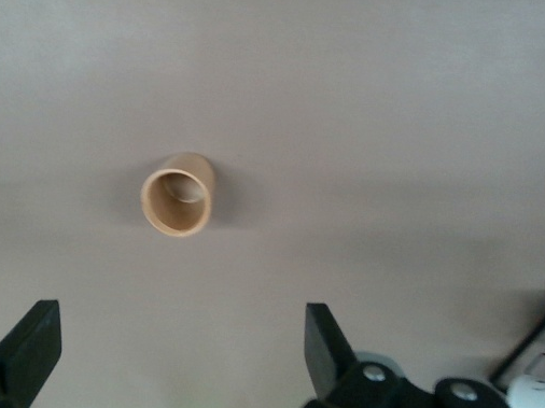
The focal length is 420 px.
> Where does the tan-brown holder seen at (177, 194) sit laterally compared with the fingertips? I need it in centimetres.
3.8 cm left
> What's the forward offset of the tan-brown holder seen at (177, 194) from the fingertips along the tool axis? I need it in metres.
0.421 m
